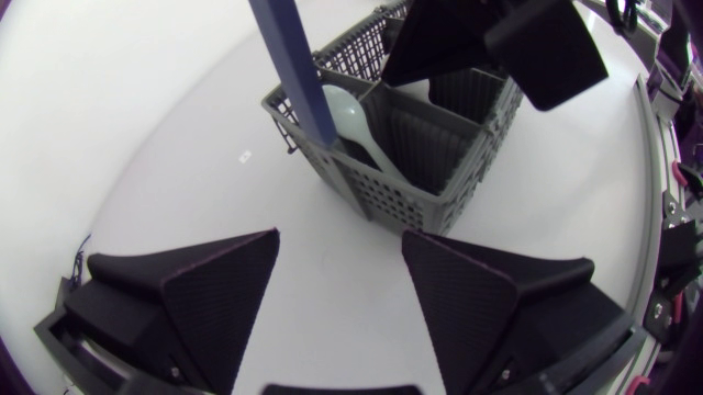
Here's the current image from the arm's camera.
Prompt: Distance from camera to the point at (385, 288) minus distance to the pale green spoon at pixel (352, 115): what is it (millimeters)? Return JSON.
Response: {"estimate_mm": 51}

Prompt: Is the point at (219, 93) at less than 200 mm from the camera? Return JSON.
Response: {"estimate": false}

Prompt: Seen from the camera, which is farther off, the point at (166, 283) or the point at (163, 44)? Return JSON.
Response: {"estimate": "point at (163, 44)"}

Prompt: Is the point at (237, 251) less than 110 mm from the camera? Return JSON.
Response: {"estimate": true}

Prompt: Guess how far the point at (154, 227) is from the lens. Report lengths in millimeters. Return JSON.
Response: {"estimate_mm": 324}

